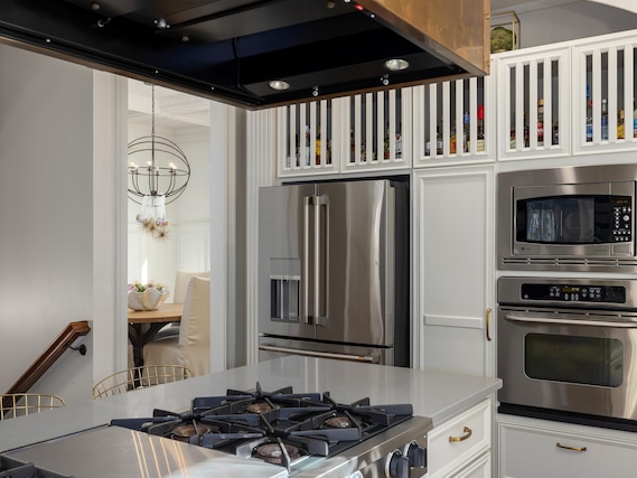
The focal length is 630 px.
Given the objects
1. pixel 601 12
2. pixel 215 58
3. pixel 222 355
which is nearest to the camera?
pixel 215 58

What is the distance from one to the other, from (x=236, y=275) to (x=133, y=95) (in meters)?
3.47

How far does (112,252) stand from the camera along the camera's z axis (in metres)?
3.72

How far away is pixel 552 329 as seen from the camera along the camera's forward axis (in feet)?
9.51

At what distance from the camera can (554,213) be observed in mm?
2917

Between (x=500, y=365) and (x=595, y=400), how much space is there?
1.46 ft

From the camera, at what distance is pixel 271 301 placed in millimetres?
3512

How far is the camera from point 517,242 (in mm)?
3017

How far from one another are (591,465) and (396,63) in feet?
6.89

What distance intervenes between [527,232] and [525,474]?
114 cm

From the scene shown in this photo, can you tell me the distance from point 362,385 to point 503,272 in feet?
4.27

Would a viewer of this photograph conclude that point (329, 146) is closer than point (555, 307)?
No

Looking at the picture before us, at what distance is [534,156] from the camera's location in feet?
9.78

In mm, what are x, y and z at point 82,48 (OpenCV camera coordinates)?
(-554, -447, 1492)

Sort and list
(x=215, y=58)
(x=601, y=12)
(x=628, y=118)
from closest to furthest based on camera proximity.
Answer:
(x=215, y=58) < (x=628, y=118) < (x=601, y=12)

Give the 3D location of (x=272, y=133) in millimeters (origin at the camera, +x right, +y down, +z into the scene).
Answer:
(-273, -627, 3774)

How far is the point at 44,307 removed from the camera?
3.91 m

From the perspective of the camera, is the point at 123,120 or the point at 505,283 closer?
the point at 505,283

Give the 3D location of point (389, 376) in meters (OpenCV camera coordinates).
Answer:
(0.24, 0.48, 2.19)

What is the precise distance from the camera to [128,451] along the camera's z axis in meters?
1.24

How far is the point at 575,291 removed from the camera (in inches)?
112

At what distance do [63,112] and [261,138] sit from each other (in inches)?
47.4

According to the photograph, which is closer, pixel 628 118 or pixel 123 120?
pixel 628 118
